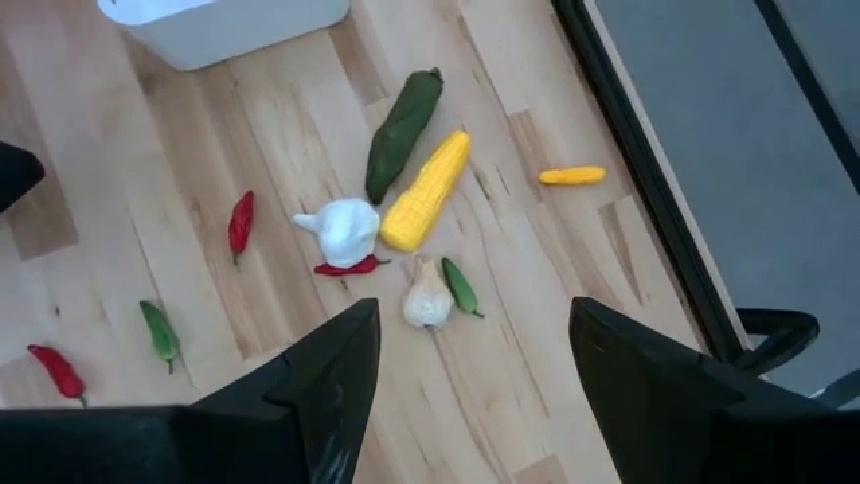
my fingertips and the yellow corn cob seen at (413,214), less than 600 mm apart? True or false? true
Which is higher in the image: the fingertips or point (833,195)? point (833,195)
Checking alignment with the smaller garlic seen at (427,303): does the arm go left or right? left
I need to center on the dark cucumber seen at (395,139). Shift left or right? left
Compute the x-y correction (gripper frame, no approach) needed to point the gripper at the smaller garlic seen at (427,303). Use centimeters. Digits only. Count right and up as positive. -1.8, -11.4
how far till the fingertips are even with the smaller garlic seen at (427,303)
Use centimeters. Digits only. 22.4
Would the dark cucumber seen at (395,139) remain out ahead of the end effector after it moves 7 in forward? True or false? true
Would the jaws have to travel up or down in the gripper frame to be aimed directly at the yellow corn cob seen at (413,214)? down
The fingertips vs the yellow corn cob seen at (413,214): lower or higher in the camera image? lower
